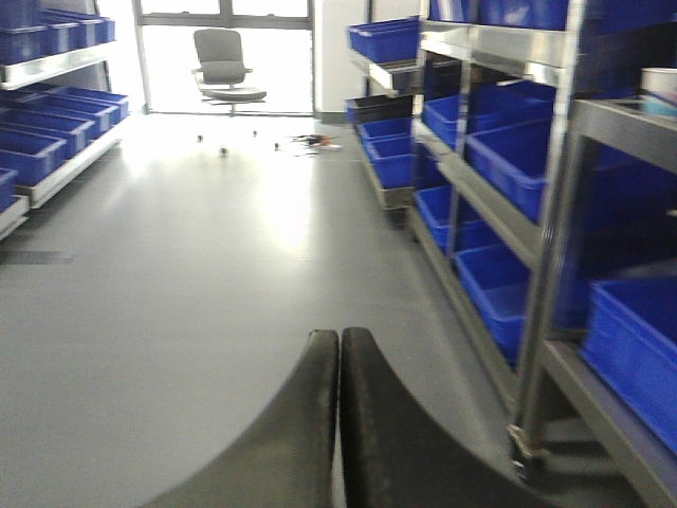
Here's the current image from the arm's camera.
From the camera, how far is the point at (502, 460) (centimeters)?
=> 130.5 cm.
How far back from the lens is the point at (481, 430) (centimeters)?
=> 139.1 cm.
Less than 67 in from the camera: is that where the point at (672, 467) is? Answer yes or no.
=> Yes.
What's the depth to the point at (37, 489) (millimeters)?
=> 1252 mm.
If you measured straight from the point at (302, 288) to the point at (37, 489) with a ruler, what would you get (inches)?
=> 43.6 in.
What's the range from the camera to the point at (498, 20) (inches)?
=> 56.3 in.
